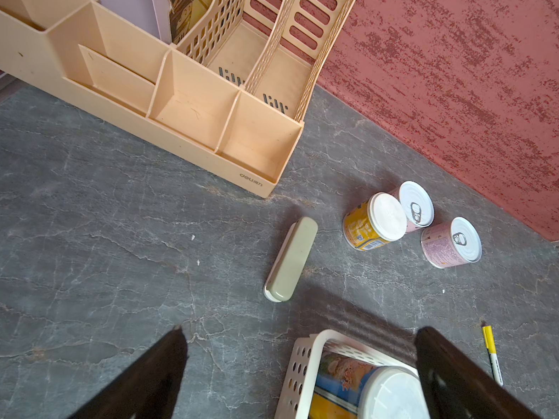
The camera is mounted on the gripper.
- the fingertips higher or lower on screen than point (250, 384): higher
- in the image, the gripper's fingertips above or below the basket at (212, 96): below
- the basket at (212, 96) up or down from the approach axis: up
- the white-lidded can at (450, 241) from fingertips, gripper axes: 25.2 cm to the right, 14.3 cm down, 26.9 cm forward
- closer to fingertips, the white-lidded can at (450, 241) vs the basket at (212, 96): basket
